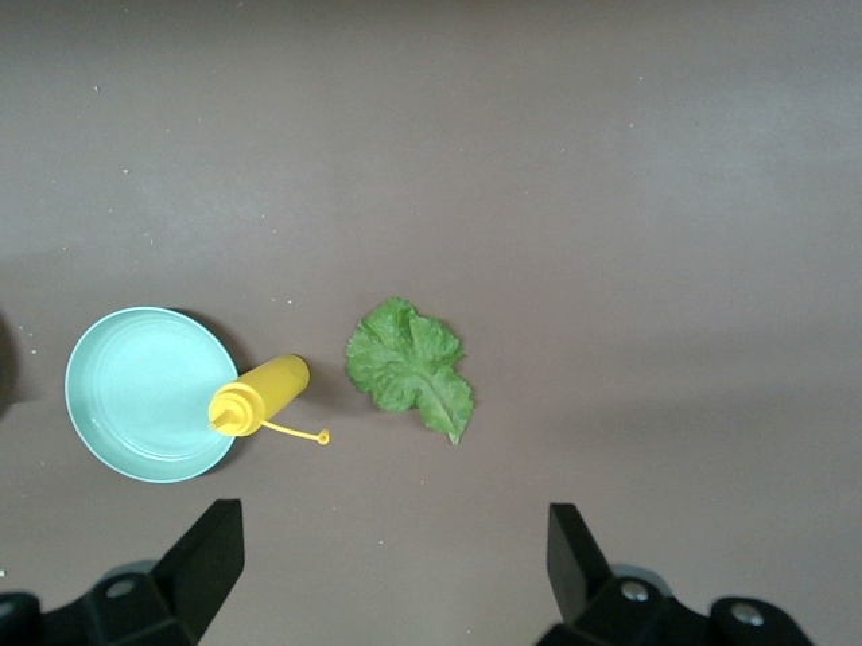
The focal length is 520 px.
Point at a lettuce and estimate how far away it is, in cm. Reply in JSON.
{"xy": [410, 368], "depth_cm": 55.8}
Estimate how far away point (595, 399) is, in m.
0.562
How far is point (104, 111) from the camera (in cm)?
54.8
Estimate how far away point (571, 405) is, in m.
0.564
